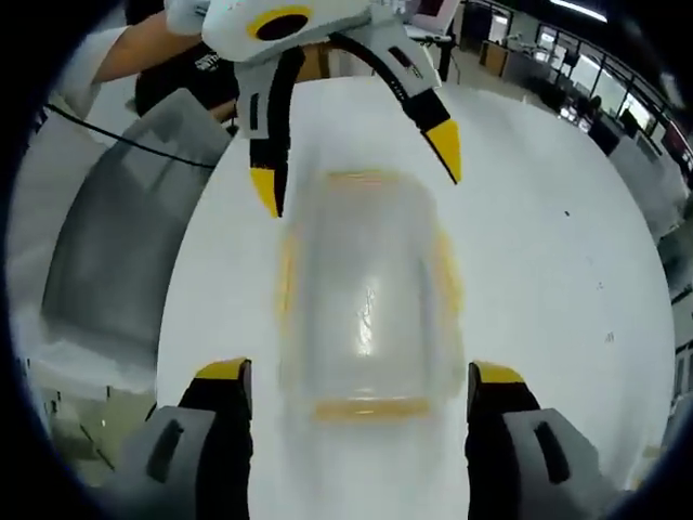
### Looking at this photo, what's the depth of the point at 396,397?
169 mm.

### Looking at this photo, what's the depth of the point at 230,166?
316 mm.

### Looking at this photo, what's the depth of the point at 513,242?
229 mm.

